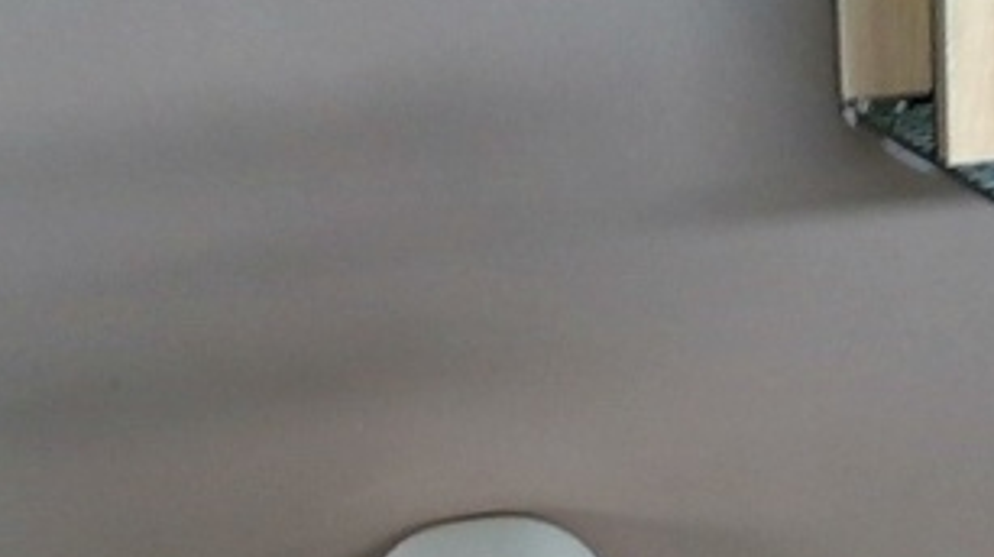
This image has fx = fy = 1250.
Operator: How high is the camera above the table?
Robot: The lens's height over the table is 22.4 inches.
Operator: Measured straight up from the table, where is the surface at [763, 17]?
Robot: The surface at [763, 17] is 0.0 inches above the table.
